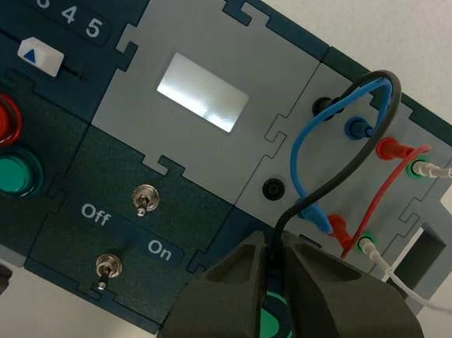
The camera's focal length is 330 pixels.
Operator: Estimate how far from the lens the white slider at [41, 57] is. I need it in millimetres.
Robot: About 175 millimetres from the camera.
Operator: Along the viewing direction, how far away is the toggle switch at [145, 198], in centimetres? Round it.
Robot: Depth: 20 centimetres.
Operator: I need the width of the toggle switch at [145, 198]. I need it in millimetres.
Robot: I'd put it at 17 millimetres.
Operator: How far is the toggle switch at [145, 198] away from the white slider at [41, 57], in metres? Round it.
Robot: It comes to 0.09 metres.
